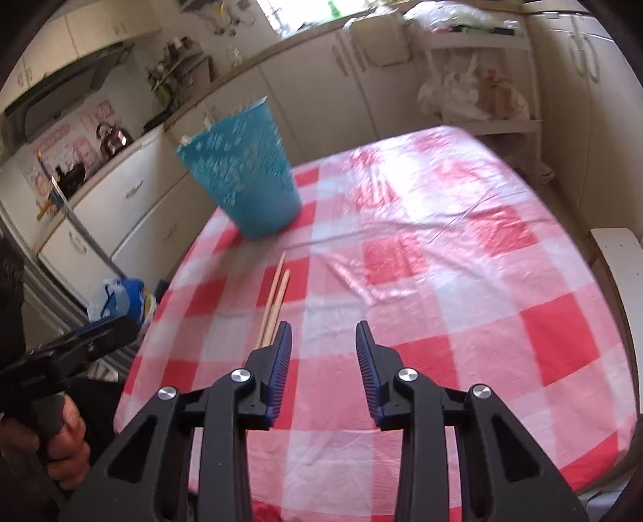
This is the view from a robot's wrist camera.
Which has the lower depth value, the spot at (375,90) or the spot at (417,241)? The spot at (417,241)
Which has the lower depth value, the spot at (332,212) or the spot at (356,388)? The spot at (356,388)
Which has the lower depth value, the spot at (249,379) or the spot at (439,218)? The spot at (249,379)
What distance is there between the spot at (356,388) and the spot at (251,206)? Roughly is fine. 231 millimetres
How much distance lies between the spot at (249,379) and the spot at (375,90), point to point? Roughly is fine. 1023 millimetres
